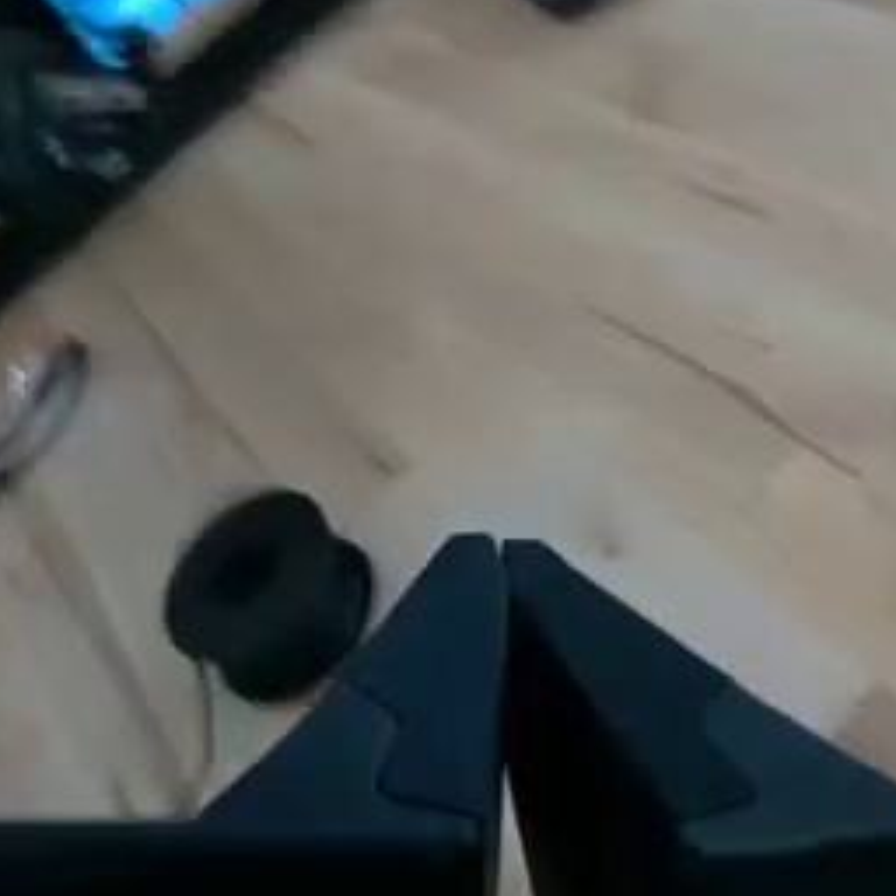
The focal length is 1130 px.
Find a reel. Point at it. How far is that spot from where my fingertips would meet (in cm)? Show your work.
Where the fingertips would meet: at (501, 582), depth ≈ 10.9 cm
Reel: at (271, 596), depth ≈ 37.6 cm
Forward = object depth − fingertip depth = 37.6 − 10.9 = 26.7 cm
Right of the fingertips ≈ -5.1 cm
Down from the fingertips ≈ 5.0 cm
Total distance = √(forward² + right² + down²) = √(26.7² + (-5.1)² + 5.0²) = 27.6 cm
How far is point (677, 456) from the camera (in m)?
0.37
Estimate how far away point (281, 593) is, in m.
0.38
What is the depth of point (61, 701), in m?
0.44
